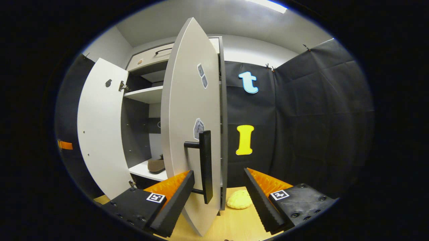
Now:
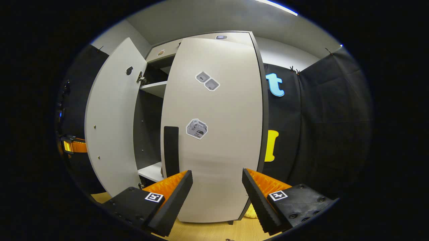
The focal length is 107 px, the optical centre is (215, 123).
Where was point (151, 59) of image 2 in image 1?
[131, 68]
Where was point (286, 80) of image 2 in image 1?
[260, 77]
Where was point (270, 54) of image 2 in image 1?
[248, 53]
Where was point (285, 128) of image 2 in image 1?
[260, 122]
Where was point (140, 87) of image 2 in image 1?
[124, 94]
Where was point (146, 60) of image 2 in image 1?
[126, 69]
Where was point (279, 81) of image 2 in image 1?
[253, 79]
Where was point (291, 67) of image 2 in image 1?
[267, 65]
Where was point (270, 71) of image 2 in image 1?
[245, 70]
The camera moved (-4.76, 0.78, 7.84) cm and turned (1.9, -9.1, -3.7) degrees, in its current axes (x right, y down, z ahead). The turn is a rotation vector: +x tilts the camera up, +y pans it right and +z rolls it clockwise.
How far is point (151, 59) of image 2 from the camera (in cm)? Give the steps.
In image 1: (131, 68)
Lens distortion: too large to triangulate
Depth ≈ 36.6 cm
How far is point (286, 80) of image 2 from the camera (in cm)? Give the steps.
In image 1: (260, 77)
Lens distortion: too large to triangulate
Depth ≈ 82.6 cm
